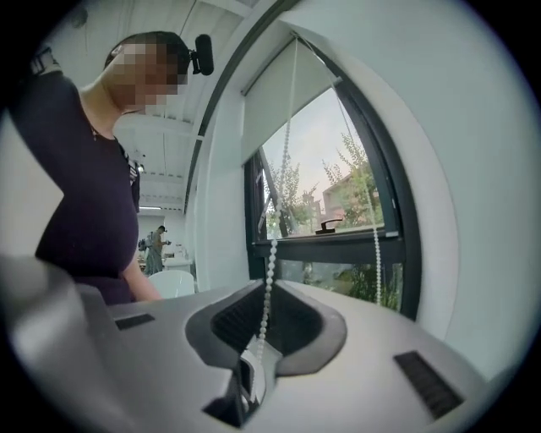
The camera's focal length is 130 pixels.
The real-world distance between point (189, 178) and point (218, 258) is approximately 305.6 cm.
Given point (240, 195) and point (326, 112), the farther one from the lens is point (240, 195).
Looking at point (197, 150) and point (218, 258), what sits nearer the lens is point (218, 258).
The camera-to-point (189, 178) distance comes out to 281.4 cm.
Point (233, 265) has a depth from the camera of 69.6 cm.
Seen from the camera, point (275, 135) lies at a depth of 80.6 cm.
